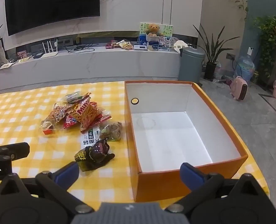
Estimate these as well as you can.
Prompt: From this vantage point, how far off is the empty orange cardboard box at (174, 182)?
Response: 0.227 m

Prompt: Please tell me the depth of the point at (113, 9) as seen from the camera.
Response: 1.437 m

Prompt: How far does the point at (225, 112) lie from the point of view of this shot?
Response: 1.263 m

